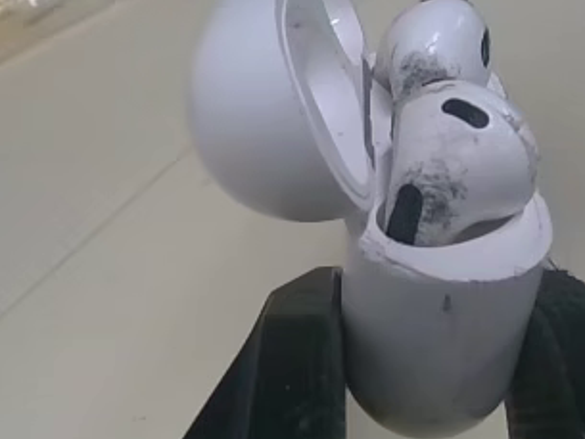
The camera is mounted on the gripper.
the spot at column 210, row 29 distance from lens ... 7 cm
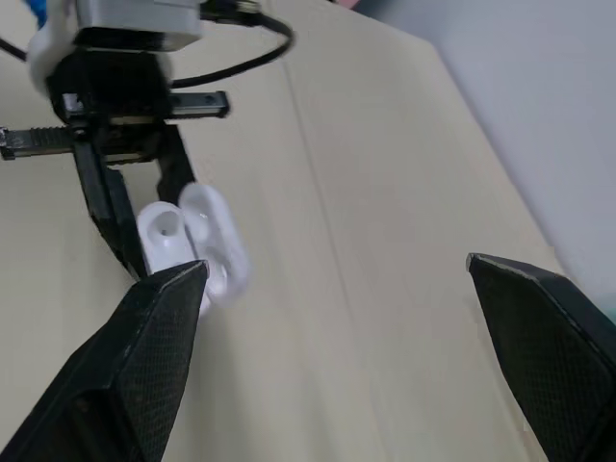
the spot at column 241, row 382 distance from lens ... 26 cm
